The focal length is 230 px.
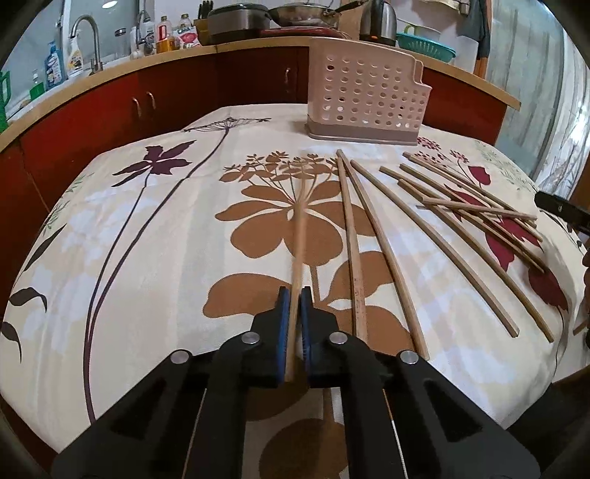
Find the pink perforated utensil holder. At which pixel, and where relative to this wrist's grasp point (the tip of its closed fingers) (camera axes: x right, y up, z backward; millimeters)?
(363, 101), offset (91, 216, -124)

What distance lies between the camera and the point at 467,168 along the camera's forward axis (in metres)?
0.282

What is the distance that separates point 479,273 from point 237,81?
3.133 feet

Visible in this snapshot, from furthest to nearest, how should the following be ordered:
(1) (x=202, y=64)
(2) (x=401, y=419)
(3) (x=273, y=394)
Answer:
(1) (x=202, y=64) → (3) (x=273, y=394) → (2) (x=401, y=419)

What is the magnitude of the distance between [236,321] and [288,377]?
43 millimetres

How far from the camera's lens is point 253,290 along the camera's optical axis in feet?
0.441

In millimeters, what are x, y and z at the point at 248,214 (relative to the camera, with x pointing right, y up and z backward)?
(-38, 19, -181)

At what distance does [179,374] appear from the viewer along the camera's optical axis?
5.2 cm

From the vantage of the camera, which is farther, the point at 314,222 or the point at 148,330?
the point at 314,222

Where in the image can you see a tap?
(95, 46)

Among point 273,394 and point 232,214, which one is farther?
point 232,214

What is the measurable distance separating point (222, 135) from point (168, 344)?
29.3 centimetres

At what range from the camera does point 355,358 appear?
0.062 meters

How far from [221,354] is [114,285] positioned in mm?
130

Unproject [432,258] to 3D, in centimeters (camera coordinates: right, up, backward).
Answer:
(10.7, -1.6, -15.5)

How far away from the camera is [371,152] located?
10.78 inches

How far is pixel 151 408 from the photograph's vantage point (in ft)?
0.128

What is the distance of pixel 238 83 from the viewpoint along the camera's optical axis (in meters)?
0.731

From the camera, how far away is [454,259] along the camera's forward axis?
6.05 inches
